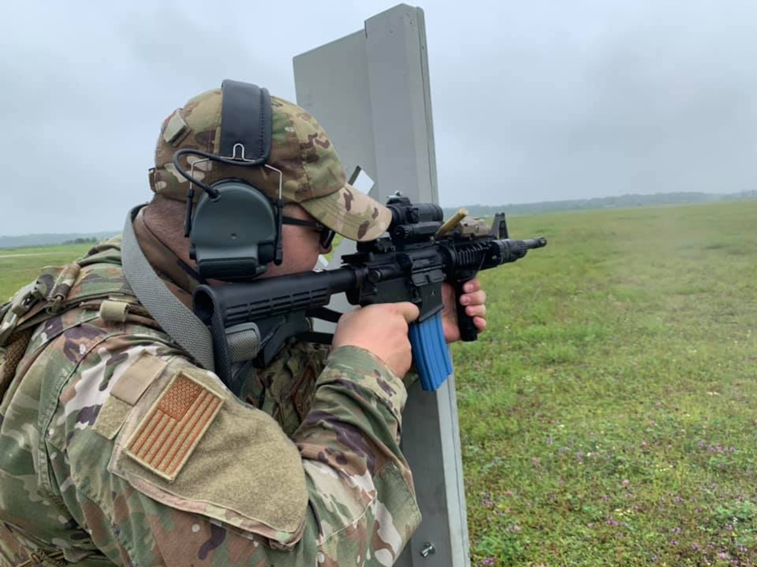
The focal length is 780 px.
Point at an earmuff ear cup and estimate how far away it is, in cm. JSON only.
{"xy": [233, 232], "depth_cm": 84.2}
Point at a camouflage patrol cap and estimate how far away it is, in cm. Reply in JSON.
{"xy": [286, 156], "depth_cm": 87.2}
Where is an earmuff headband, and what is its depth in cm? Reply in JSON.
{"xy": [245, 121], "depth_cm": 84.2}
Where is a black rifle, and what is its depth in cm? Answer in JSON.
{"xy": [363, 285], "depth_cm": 104.9}
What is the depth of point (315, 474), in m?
0.751
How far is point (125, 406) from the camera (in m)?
0.701
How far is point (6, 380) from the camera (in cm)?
78.3
